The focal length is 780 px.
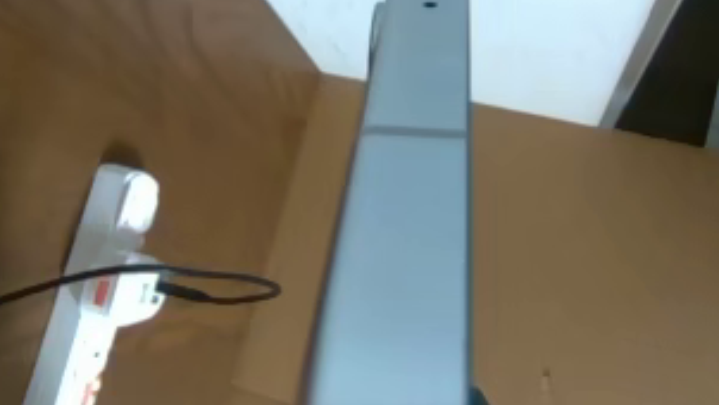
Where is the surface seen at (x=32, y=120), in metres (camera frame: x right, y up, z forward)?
(-0.200, 0.051, 0.479)

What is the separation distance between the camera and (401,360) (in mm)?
68

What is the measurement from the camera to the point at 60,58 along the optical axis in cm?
48.8

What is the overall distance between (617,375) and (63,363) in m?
0.587

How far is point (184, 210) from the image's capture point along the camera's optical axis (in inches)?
28.19

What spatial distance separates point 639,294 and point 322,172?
404 mm

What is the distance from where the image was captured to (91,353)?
1.859 feet

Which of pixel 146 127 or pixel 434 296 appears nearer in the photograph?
pixel 434 296

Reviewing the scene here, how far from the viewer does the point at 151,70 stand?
23.50 inches

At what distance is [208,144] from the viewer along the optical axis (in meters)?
0.730

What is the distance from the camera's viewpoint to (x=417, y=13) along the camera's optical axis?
118mm

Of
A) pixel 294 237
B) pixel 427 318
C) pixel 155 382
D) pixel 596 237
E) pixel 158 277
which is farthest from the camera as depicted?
pixel 294 237

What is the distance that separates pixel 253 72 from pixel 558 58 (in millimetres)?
303

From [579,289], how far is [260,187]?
38.3 cm

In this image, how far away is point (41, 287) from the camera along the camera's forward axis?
52.2cm

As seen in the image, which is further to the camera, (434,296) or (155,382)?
(155,382)

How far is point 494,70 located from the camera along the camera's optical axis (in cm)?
80.7

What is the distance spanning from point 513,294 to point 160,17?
515 millimetres

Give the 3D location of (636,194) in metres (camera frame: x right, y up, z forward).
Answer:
(0.321, 0.010, 0.883)

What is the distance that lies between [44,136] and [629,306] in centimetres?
64.5

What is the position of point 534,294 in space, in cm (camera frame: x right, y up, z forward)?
(20.2, -10.5, 89.4)

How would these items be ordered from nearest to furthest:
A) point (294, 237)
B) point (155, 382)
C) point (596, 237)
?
point (155, 382) < point (596, 237) < point (294, 237)

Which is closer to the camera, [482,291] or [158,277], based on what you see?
[158,277]
